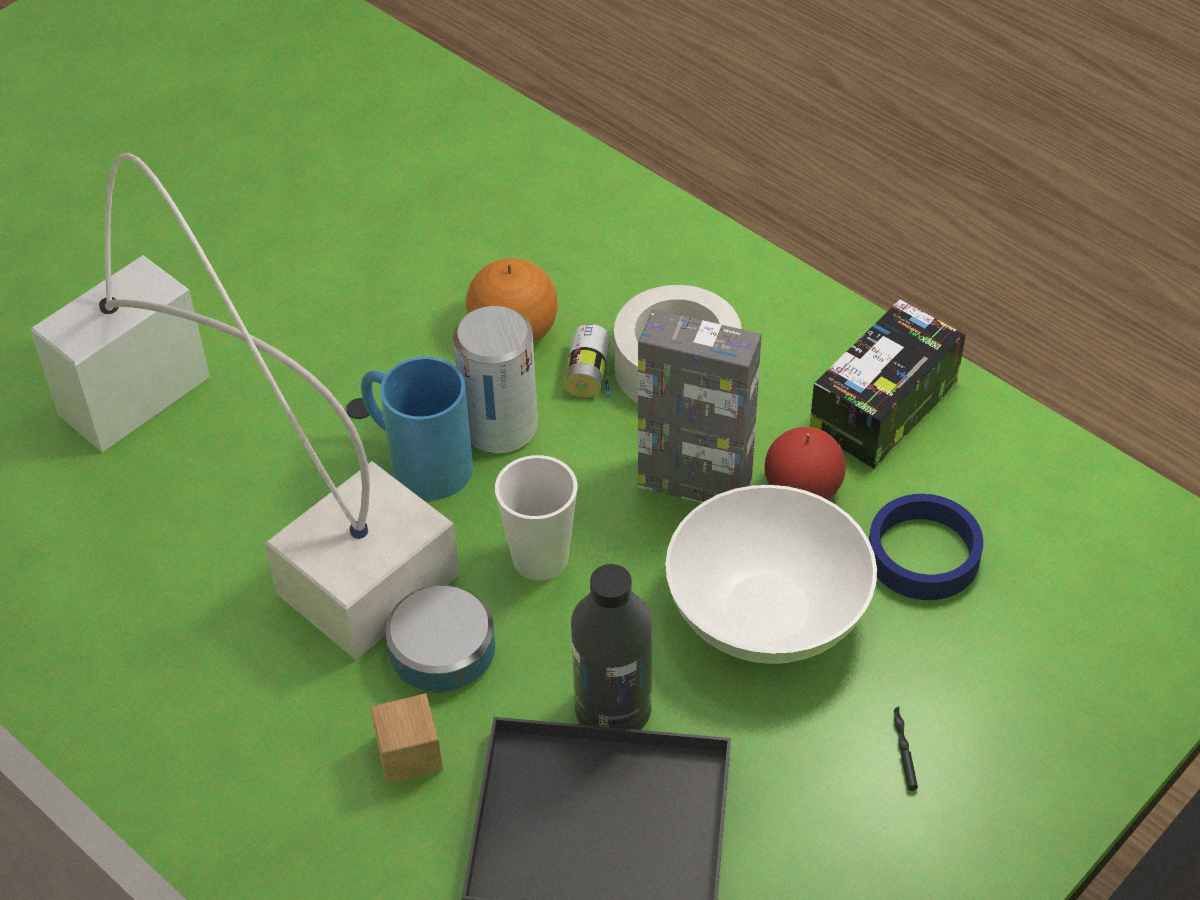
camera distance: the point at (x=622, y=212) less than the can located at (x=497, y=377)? nope
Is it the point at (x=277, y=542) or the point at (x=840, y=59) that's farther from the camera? the point at (x=840, y=59)
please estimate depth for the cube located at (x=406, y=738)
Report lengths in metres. 1.50 m
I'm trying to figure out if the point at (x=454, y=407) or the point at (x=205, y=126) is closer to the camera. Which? the point at (x=454, y=407)
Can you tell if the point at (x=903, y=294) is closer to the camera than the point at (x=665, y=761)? nope
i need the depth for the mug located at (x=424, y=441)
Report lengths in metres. 1.64 m
